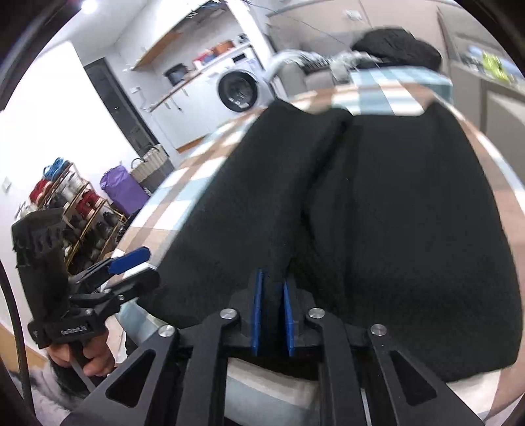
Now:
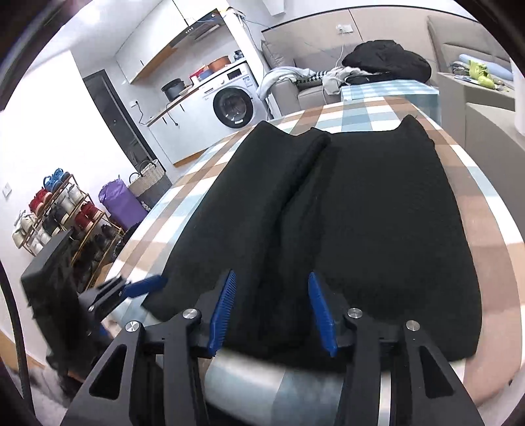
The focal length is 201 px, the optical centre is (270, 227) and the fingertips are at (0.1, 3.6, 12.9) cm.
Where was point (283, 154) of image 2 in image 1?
[301, 133]
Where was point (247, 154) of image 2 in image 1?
[260, 133]
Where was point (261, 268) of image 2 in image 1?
[287, 260]
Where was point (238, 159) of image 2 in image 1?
[250, 139]
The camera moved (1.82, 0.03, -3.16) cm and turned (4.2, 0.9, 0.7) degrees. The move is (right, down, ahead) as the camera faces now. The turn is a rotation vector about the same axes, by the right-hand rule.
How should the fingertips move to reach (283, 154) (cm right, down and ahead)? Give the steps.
Same point in image 1: (301, 133)
Lens distortion: too large to triangulate
Estimated depth: about 28.5 cm
Right of the camera: about 1.9 cm
Down from the camera: about -10.9 cm
From the fingertips = (right, down, depth) - fingertips = (1.9, -10.9, 28.5) - (0.1, 3.6, 12.9) = (1.8, -14.5, 15.6) cm
Between the fingers? no
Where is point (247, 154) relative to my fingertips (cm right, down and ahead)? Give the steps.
Same point in image 1: (260, 133)
Lens distortion: too large to triangulate
Estimated depth: about 27.2 cm
Right of the camera: about -3.3 cm
Down from the camera: about -10.4 cm
From the fingertips = (right, down, depth) - fingertips = (-3.3, -10.4, 27.2) - (0.1, 3.6, 12.9) = (-3.4, -14.0, 14.3) cm
Between the fingers? no
